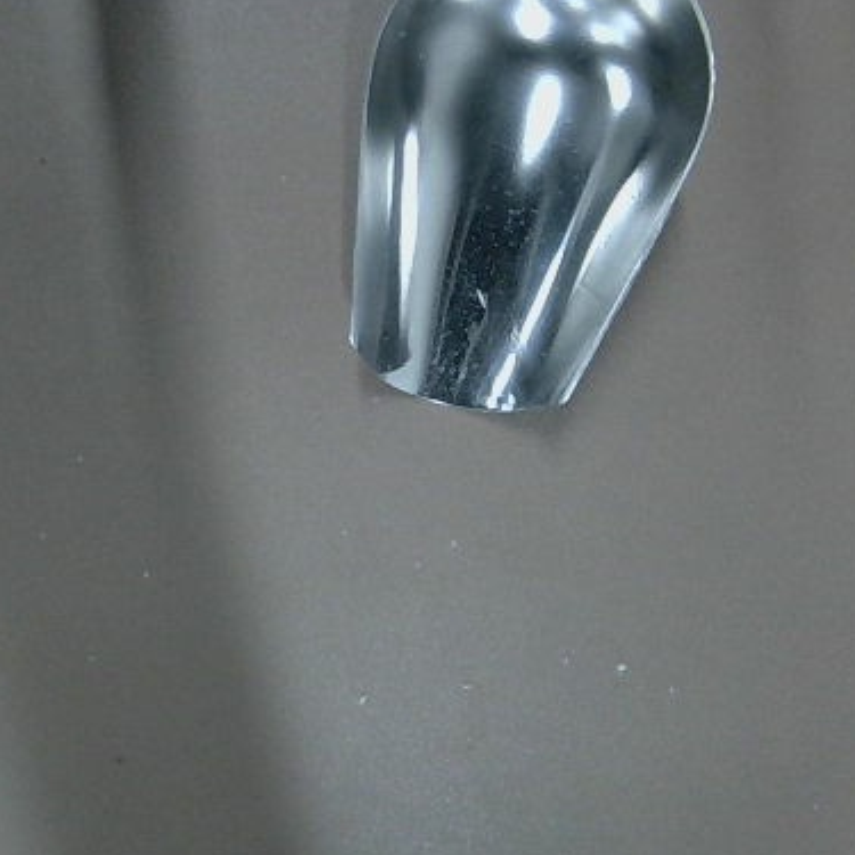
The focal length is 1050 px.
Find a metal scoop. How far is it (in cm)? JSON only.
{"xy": [546, 62], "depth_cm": 30.5}
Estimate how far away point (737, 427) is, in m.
0.344
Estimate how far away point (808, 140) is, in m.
0.337
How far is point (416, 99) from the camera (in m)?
0.310
